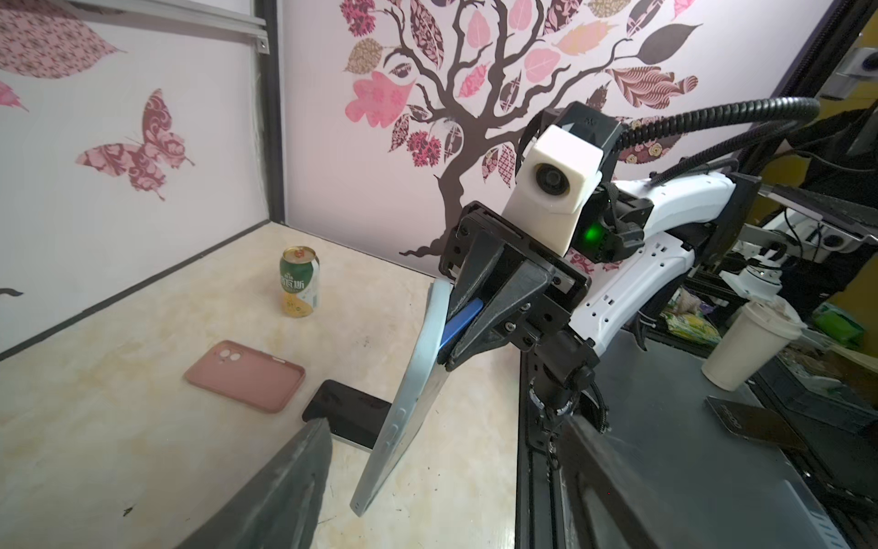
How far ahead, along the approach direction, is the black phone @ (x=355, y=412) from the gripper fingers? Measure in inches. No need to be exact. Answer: 10 in
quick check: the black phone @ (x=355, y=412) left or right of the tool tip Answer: left
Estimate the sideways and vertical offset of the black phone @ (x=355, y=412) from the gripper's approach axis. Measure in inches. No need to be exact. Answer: left 5 in / down 12 in
